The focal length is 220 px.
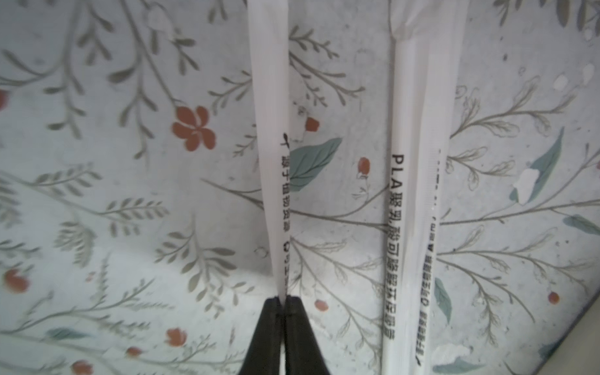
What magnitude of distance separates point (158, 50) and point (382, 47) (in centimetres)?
8.5

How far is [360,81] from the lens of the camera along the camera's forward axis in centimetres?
8.8

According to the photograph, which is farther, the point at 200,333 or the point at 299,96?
the point at 200,333

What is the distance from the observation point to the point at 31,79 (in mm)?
79

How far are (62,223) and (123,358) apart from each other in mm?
75

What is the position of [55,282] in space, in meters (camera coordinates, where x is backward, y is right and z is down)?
(-0.100, -0.119, 0.044)

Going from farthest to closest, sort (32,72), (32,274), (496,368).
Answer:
(496,368) > (32,274) > (32,72)

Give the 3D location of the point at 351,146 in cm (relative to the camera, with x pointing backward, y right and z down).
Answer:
(-9.4, 2.1, -1.7)

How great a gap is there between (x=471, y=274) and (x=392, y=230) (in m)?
0.052

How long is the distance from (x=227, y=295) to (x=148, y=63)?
101mm

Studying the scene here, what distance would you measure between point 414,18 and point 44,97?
5.77 inches

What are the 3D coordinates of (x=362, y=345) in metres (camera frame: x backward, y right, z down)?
(-0.121, 0.034, 0.080)

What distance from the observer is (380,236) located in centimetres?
10.6

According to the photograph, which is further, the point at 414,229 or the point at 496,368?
the point at 496,368

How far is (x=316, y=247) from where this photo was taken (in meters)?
0.105

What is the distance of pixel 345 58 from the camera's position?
85 mm

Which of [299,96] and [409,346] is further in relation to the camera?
[409,346]

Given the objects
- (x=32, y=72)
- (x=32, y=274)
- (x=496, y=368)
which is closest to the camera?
(x=32, y=72)

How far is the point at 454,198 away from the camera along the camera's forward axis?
10.5 centimetres

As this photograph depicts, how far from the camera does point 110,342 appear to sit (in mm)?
111

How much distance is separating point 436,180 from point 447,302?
0.065 m

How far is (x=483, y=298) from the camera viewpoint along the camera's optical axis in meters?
0.122

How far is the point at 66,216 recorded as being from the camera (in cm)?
9.3
